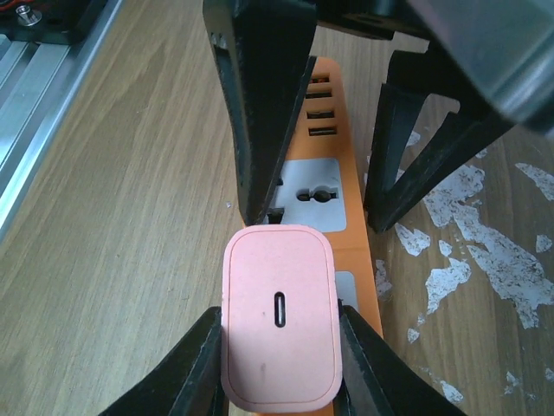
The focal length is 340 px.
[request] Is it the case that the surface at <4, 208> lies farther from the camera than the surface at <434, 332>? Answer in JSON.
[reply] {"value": true}
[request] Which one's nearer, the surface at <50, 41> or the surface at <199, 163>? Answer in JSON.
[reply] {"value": "surface at <199, 163>"}
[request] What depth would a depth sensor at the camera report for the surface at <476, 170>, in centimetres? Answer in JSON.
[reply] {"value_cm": 17.8}
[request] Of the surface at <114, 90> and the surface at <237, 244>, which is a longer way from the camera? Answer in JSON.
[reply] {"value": "surface at <114, 90>"}
